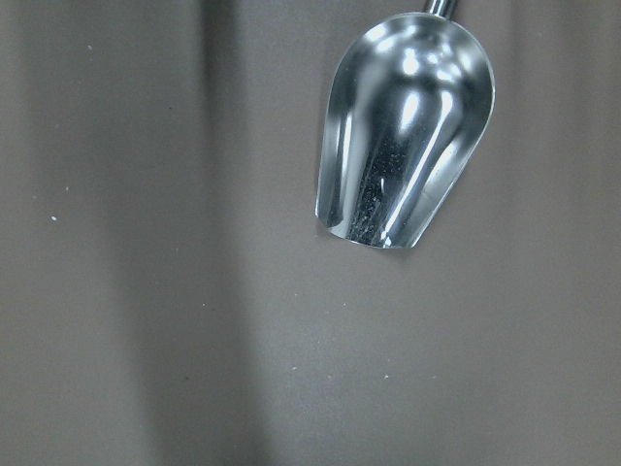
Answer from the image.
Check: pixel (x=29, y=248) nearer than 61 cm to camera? Yes.
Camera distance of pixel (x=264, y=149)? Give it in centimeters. I'd say 30.5 cm.
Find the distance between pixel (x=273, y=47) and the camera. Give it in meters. Somewhere near 0.295 m.
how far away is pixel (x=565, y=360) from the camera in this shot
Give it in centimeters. I'd say 33.1 cm.
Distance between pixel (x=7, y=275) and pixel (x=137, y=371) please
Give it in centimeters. ~11.4 cm
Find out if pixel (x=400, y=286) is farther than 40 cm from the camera No.
